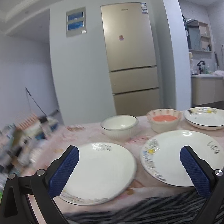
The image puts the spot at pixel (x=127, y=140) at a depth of 15 inches.
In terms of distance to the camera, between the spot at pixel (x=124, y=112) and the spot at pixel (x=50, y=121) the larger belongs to the spot at pixel (x=124, y=112).
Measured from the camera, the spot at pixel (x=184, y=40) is 44 inches away.
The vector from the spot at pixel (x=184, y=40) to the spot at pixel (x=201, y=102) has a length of 35 inches.
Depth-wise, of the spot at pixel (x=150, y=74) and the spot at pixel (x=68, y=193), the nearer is the spot at pixel (x=68, y=193).
